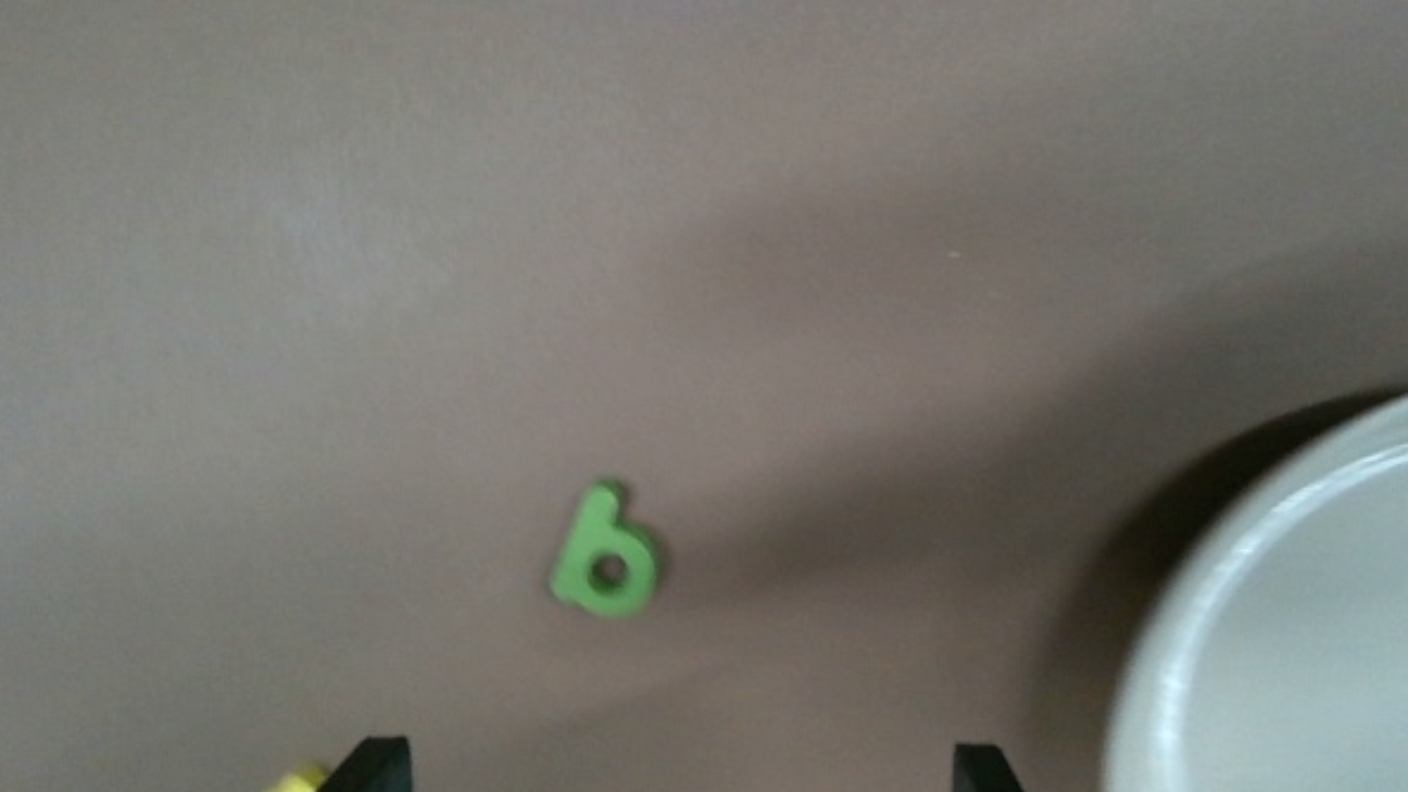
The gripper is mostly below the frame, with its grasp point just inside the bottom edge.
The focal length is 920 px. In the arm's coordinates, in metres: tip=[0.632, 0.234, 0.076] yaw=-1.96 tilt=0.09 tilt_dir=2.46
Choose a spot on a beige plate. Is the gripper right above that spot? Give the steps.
Beige plate: at (1340, 738)
Where the gripper would land: (714, 593)
Offset right in the image ≈ 0.167 m
Offset up in the image ≈ -0.041 m
Image right, in the arm's axes = (cos(yaw), sin(yaw)) = (cos(-1.96), sin(-1.96)) = (-0.379, -0.925)
Image up, in the arm's axes = (-sin(yaw), cos(yaw)) = (0.925, -0.379)
Move = offset right × image right + offset up × image up = 0.167 × (-0.379, -0.925) + (-0.041) × (0.925, -0.379) = (-0.101, -0.139) m
New position = tip + move = (0.632, 0.234) + (-0.101, -0.139) = (0.531, 0.095) m
Length of the move = √((-0.101)² + (-0.139)²) = 0.172 m
Lined up (within 0.02 m)? 0.172 ≥ 0.02, so no
